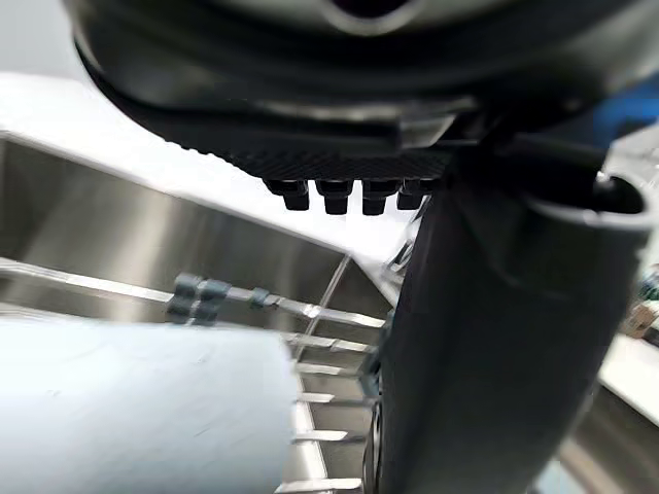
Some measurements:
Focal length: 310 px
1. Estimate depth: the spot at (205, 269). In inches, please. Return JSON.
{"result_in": 13.3}
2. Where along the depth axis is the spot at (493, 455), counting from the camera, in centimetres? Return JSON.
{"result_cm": 6.1}
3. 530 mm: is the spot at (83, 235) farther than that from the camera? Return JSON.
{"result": false}
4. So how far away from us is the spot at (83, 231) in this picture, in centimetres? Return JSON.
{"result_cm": 28.4}
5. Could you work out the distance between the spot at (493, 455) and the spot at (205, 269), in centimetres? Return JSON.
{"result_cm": 33.3}
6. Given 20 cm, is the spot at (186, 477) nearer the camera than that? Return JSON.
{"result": true}
